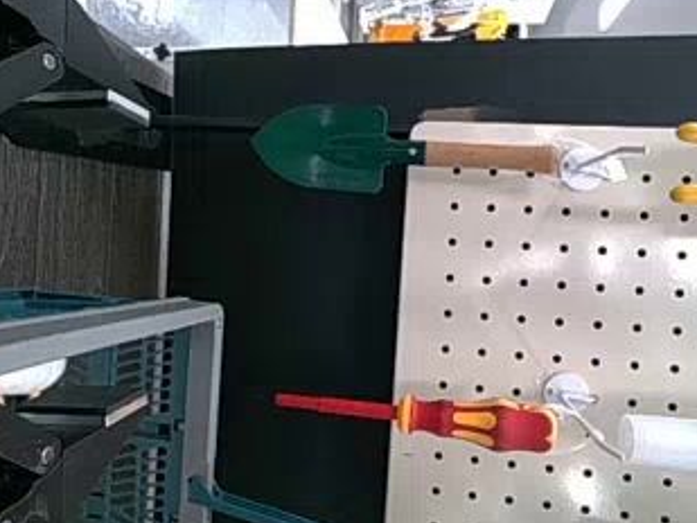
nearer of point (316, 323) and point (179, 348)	point (179, 348)
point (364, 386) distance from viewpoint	481 mm
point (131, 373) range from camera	352 mm
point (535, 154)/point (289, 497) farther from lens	point (289, 497)
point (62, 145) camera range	392 mm
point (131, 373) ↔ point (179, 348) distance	44 mm
